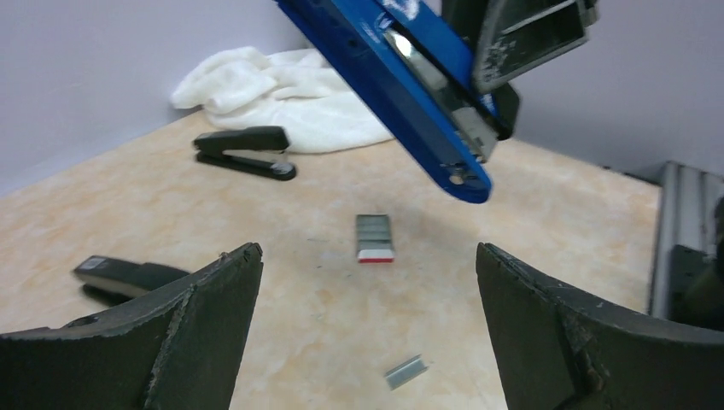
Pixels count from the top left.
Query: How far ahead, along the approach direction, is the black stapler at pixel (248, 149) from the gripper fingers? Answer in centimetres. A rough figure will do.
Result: About 30 cm.
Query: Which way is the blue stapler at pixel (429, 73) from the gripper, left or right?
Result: Right.
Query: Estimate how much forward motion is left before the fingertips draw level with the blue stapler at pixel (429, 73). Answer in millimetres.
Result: About 84 mm.
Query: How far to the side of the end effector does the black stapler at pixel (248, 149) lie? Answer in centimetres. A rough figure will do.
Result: 16 cm to the left.
